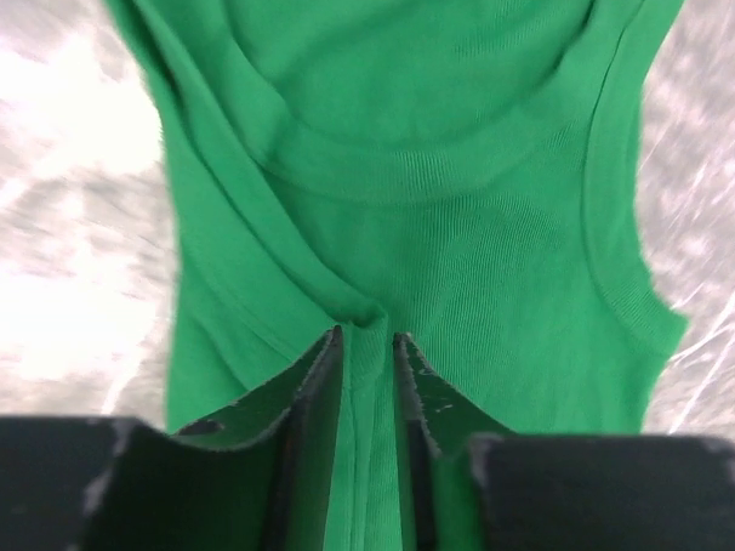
Is the robot's tool lined up with the green fabric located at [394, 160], allowing 0.02 m of error? True or false? Answer: True.
How far ahead of the fingertips, along the approach axis, is the green fabric? Answer: 0.088 m.
